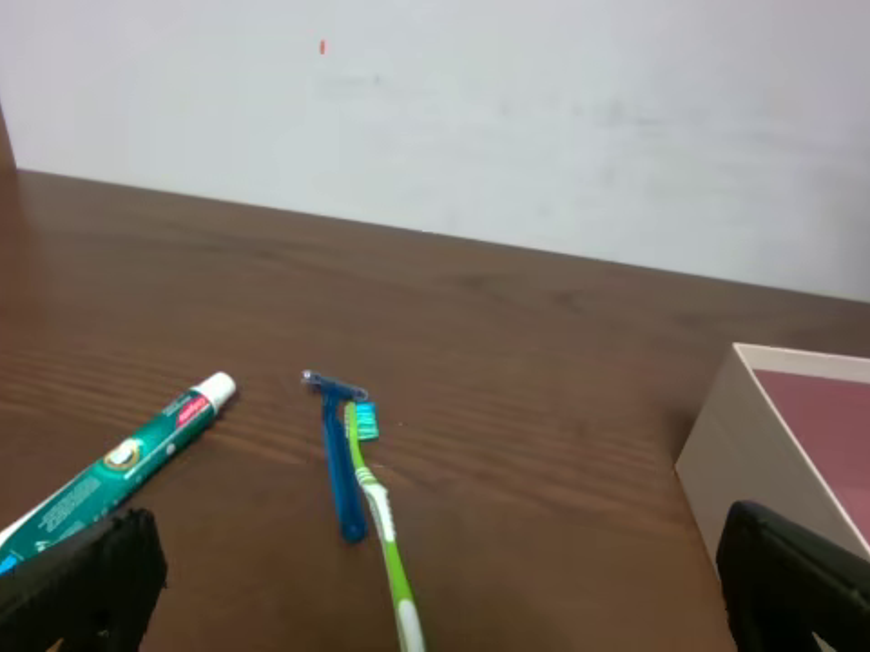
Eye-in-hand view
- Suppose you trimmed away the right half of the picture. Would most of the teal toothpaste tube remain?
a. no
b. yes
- b
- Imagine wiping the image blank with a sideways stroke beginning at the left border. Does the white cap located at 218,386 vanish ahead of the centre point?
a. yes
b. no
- a
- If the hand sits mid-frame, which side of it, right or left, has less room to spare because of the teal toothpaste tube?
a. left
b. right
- a
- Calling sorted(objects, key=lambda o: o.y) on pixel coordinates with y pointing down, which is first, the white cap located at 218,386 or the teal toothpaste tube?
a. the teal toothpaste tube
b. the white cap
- b
